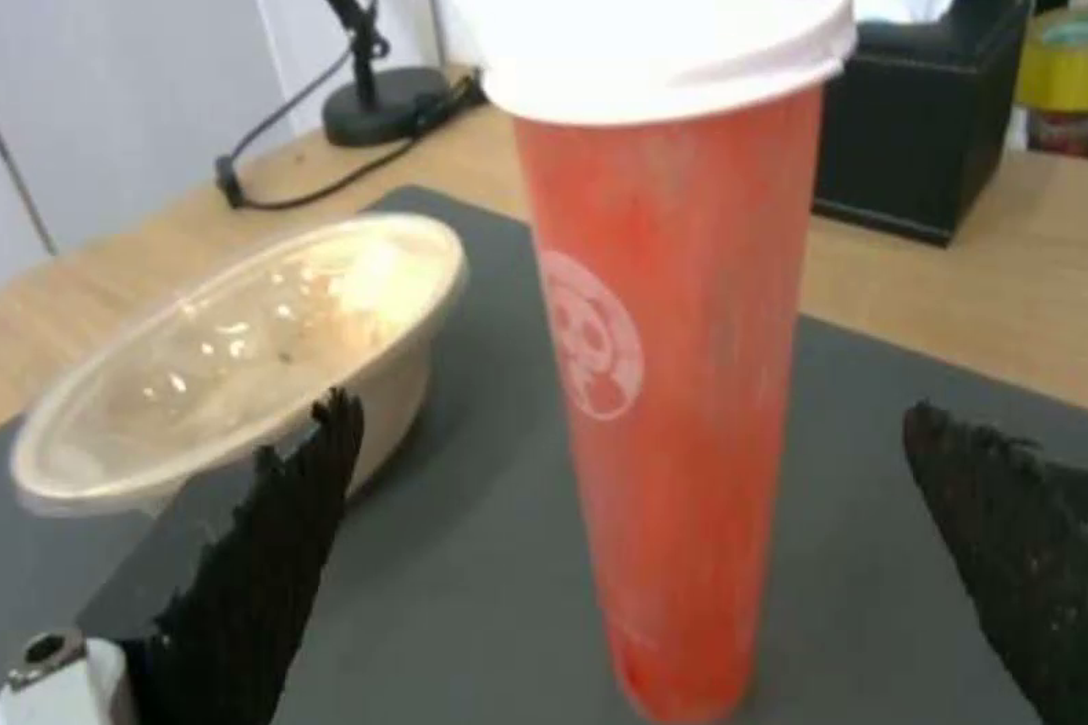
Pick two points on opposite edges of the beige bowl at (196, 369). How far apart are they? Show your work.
True size ≈ 17.1 cm
Edges: (48, 384), (432, 346)
Apparent size = sqrt((432 - 48)^2 + (384 - 346)^2) = 386 px
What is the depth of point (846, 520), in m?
0.292
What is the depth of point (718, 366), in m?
0.154
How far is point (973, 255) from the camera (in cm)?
42.0
